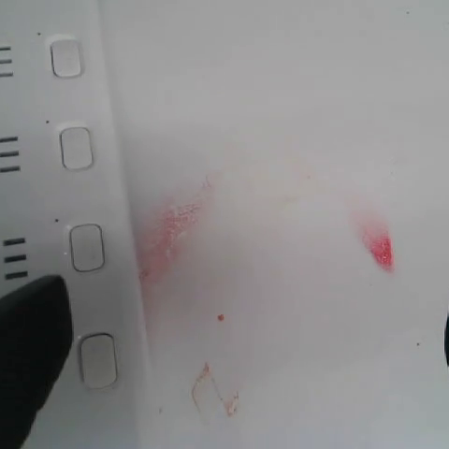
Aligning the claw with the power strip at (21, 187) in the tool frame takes 9.1 centimetres to the left and 1.8 centimetres up.
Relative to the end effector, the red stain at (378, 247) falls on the right.
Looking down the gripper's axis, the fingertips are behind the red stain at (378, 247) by 10.7 centimetres.
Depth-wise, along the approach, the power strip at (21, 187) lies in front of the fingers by 7.2 centimetres.
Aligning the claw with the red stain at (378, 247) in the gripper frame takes 6.2 centimetres to the right and 2.6 centimetres down.
